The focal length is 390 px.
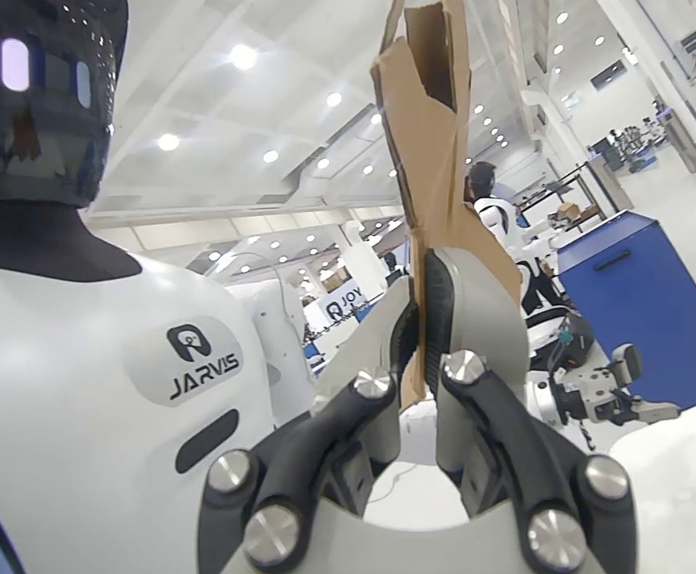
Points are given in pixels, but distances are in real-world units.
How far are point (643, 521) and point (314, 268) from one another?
6.432 metres

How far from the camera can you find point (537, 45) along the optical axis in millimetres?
5799

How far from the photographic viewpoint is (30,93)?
0.301 metres

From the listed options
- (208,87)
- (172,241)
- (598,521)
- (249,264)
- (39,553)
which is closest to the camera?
(598,521)

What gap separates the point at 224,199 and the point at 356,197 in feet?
7.328

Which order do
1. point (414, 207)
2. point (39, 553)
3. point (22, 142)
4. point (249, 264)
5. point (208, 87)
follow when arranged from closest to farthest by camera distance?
point (414, 207) → point (39, 553) → point (22, 142) → point (208, 87) → point (249, 264)

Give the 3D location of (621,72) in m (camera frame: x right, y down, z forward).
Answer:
(4.395, -3.464, 5.467)

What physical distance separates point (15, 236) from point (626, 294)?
1642 mm

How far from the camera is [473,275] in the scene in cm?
10.3

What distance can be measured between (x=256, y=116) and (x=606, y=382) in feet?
18.321

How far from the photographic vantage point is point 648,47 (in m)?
3.923

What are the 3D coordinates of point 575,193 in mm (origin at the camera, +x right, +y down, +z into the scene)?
(2843, -1152, 4404)

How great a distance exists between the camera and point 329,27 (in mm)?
4579

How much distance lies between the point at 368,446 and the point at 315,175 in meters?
6.934

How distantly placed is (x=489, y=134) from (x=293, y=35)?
11.798 feet

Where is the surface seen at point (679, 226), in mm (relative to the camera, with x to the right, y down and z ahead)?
(3520, -632, 3576)

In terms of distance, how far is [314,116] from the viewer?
5751 millimetres

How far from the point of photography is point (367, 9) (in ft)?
14.948

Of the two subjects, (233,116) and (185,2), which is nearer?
(185,2)

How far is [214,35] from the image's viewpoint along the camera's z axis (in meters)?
3.955

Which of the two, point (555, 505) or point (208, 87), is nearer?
point (555, 505)

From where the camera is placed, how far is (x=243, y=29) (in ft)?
13.504

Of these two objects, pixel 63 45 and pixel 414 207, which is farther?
pixel 63 45
